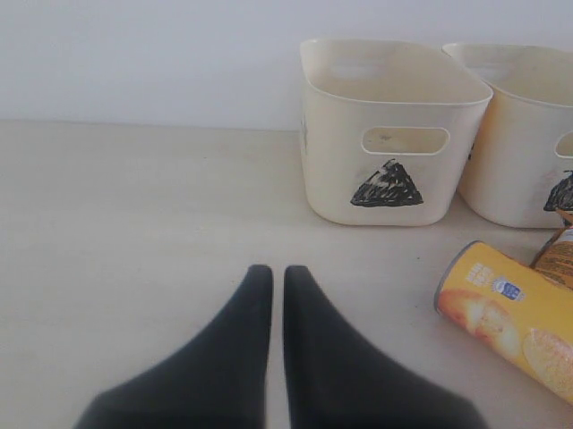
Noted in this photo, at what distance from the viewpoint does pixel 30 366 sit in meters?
0.295

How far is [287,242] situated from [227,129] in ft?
0.932

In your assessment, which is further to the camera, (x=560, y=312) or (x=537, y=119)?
(x=537, y=119)

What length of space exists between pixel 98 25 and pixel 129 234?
312mm

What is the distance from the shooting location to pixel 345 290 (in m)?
0.372

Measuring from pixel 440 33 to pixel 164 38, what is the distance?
365 mm

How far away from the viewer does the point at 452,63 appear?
50.7 cm

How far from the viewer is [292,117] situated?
64.6 centimetres

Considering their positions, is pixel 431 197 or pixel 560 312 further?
pixel 431 197

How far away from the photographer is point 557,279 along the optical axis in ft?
1.097

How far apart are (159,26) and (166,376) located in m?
0.584

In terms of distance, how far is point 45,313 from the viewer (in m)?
0.335

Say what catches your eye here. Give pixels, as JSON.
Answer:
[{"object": "triangle bin", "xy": [394, 134]}]

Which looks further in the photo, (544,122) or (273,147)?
(273,147)

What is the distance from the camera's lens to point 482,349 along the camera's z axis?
0.327 meters

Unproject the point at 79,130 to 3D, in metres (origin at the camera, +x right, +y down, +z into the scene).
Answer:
(-0.289, -0.091, 0.624)

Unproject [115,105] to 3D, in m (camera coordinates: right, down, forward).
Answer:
(-0.241, -0.127, 0.632)

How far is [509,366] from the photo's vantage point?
31.4 centimetres
